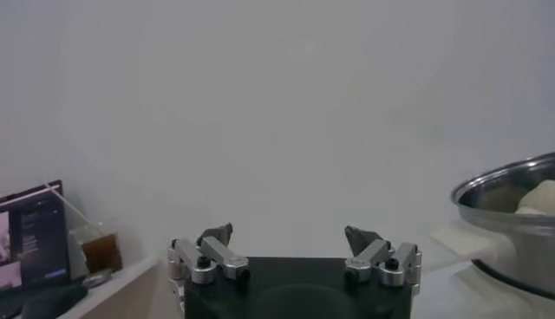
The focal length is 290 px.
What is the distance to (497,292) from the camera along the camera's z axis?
0.950ft

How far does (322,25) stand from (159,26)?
1.237 feet

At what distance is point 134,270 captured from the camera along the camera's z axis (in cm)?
64.1

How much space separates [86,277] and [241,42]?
1.968 feet

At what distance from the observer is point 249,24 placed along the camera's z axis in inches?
25.21

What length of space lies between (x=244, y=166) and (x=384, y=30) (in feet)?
1.395

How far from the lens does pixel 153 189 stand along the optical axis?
69.0 cm

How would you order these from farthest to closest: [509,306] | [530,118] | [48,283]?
[48,283]
[530,118]
[509,306]

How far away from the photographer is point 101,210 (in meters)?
0.710

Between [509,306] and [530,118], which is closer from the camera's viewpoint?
[509,306]

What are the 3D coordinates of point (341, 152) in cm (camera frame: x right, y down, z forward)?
(13.8, -1.9, 63.0)

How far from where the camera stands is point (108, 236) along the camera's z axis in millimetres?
644

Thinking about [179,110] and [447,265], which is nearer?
[447,265]

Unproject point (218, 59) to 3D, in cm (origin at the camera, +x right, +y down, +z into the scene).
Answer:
(-13.7, -23.2, 65.2)

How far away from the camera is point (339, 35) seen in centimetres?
61.8

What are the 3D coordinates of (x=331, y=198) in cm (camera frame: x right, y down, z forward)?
(11.8, 8.4, 64.0)

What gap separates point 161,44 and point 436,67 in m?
0.617

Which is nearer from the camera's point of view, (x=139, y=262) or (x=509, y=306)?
(x=509, y=306)

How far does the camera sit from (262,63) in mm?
641

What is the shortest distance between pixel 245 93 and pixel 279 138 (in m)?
0.128

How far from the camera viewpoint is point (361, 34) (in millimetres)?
612

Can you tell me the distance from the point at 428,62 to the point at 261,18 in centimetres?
37.5

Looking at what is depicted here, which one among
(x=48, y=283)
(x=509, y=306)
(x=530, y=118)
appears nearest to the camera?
(x=509, y=306)
